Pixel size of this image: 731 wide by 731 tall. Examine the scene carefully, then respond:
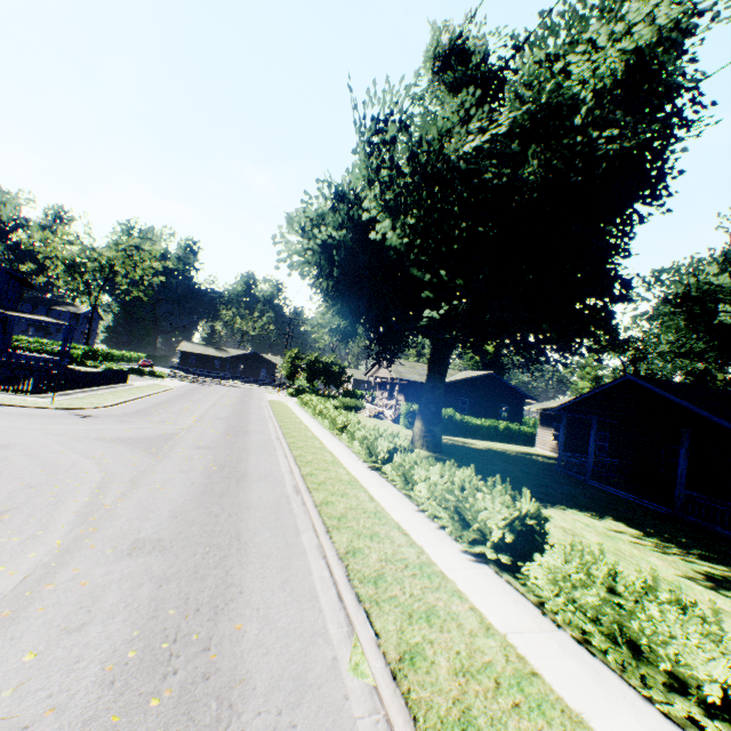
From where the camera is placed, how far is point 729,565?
10031mm

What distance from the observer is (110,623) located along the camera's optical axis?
14.5 feet

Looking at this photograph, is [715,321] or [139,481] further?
[715,321]

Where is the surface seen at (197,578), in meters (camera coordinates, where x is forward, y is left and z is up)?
(5.60, 2.58, -3.26)

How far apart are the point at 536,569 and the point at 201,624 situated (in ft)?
18.4

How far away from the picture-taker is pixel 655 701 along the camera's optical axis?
174 inches

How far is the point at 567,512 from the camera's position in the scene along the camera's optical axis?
13.0m

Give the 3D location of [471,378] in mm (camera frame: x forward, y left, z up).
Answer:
(38250, -11057, -1375)

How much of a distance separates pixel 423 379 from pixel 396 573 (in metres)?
30.6

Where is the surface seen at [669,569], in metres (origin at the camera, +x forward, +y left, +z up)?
(9.08, -7.56, -5.06)

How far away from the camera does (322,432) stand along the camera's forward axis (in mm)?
22062

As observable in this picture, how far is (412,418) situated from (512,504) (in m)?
24.3

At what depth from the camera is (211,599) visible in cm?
518

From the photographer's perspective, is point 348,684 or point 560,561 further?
point 560,561

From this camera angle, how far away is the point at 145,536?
21.7ft

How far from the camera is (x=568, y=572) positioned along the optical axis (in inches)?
245

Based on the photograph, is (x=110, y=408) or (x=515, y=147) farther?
(x=110, y=408)

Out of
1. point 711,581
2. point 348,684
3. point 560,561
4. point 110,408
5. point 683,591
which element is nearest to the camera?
point 348,684

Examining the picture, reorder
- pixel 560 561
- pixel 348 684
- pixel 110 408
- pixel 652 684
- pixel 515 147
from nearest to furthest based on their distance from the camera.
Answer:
pixel 348 684, pixel 652 684, pixel 560 561, pixel 515 147, pixel 110 408

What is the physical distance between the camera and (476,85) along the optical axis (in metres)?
15.5

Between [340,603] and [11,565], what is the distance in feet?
15.5

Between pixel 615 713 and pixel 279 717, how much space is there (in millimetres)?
3758

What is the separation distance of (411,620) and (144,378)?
45.7 metres
